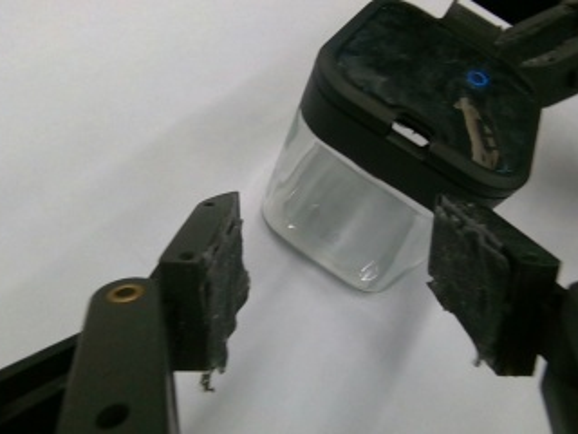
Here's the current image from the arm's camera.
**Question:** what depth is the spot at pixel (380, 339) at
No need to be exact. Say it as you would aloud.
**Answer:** Seventeen centimetres.

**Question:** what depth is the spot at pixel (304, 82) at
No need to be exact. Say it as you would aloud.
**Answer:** Twenty-five centimetres.

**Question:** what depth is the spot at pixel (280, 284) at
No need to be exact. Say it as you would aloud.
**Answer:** Seventeen centimetres.

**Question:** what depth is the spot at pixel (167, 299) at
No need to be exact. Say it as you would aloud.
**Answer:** Seven centimetres.

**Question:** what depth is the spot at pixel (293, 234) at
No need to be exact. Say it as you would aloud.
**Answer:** Seventeen centimetres.

